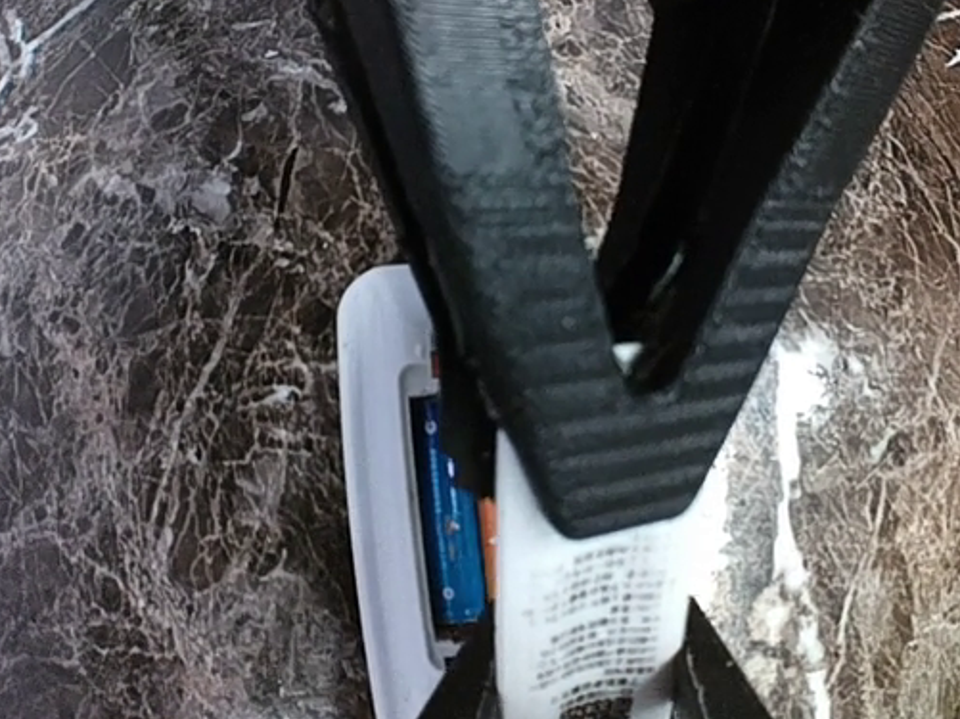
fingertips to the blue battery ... left 25 millimeters; up 3 millimeters; forward 23 millimeters
